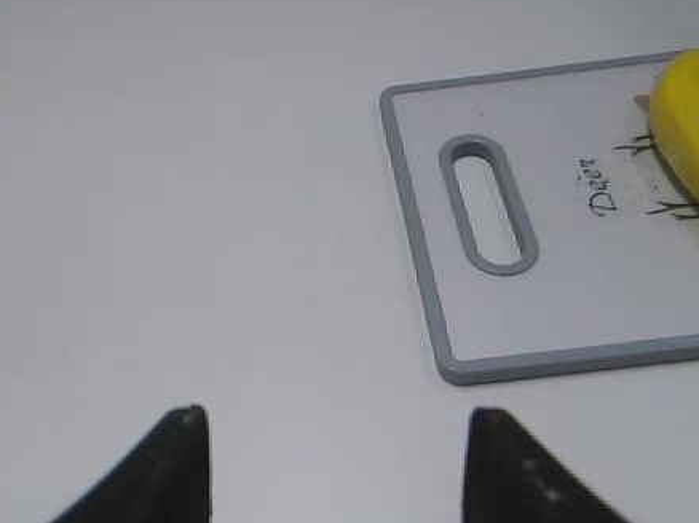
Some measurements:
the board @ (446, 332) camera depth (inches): 15.6
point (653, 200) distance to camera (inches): 17.7
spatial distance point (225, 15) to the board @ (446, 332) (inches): 13.4
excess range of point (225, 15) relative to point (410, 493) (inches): 10.0
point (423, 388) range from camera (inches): 15.2
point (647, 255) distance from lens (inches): 16.7
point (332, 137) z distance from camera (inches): 20.0
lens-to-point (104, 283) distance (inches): 17.2
